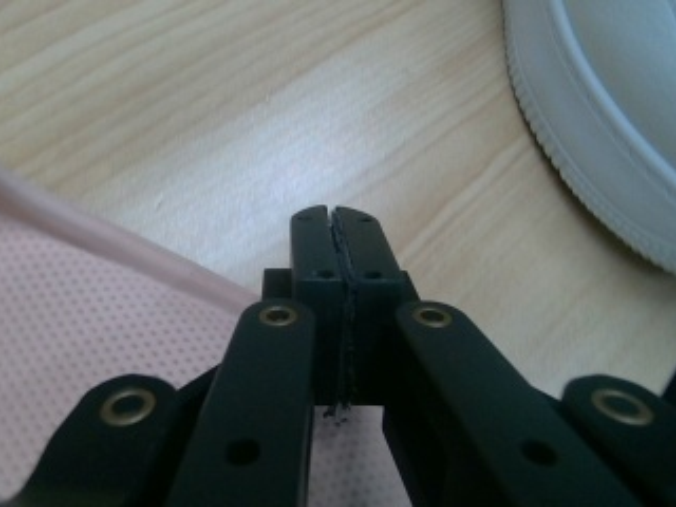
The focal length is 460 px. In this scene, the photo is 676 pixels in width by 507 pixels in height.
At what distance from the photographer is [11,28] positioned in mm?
131

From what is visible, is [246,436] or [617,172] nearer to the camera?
[246,436]

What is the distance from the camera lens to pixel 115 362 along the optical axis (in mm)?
92

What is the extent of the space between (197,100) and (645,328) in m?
0.17

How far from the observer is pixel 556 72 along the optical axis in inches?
6.43

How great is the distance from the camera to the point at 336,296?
84 millimetres

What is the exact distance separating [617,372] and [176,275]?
0.452ft

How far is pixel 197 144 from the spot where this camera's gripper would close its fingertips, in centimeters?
5.5

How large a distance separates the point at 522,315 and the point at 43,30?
17.4 centimetres

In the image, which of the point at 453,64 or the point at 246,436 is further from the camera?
the point at 453,64

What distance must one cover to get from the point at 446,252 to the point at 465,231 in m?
0.01

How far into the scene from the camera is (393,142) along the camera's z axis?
158 millimetres

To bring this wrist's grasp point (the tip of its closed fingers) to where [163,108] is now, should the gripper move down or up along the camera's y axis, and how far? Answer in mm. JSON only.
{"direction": "up", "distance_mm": 40}

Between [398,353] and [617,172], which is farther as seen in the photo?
[617,172]

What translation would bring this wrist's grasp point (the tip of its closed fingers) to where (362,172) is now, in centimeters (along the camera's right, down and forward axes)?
(1.2, -2.2, 4.2)

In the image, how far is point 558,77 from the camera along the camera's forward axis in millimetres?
162

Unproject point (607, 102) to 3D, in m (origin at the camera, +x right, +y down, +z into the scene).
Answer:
(0.084, -0.047, 0.150)

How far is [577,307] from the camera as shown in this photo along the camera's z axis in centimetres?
15.6

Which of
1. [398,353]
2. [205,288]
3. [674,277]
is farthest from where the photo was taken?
[674,277]

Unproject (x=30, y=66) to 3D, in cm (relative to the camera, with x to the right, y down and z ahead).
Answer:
(-9.2, -5.6, 12.9)

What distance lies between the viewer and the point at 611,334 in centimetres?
15.6

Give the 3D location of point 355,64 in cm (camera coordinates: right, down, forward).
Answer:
(0.6, -6.8, 16.6)

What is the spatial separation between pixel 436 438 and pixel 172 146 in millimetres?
109

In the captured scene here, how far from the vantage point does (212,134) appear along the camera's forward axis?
13.9cm

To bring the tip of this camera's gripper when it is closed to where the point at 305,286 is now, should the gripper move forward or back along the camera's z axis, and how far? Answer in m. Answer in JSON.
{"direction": "back", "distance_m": 0.024}

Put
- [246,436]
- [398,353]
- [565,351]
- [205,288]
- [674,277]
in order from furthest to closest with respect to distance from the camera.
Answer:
[674,277], [565,351], [205,288], [398,353], [246,436]
